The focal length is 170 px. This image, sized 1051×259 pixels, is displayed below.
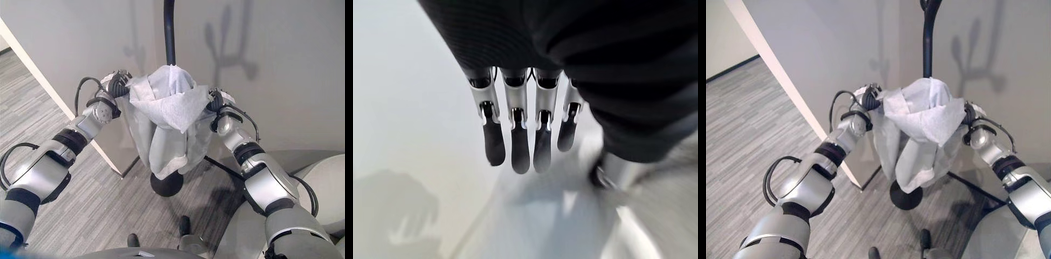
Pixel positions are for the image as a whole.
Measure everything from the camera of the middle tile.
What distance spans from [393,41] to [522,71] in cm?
38.4

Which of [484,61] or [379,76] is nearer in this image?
[484,61]

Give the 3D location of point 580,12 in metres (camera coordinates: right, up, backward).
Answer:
(0.015, 0.036, -0.048)

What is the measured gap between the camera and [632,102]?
64 millimetres

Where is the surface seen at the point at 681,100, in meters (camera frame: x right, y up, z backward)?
(0.052, 0.013, -0.057)

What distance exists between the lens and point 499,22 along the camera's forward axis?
6.0cm

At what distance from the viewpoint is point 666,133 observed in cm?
7.6

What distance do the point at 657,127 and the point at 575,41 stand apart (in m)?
0.054

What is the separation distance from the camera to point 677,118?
6.7cm

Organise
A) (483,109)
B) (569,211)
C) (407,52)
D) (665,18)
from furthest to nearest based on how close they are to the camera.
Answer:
(407,52) → (569,211) → (483,109) → (665,18)

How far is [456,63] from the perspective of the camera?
35.0 cm

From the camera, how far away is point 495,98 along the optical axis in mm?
127

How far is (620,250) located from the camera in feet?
0.695

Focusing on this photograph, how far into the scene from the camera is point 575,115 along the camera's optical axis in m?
0.157

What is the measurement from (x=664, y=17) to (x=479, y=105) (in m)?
0.112

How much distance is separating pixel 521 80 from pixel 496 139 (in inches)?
2.05

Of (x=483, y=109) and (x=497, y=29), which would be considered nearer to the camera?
(x=497, y=29)
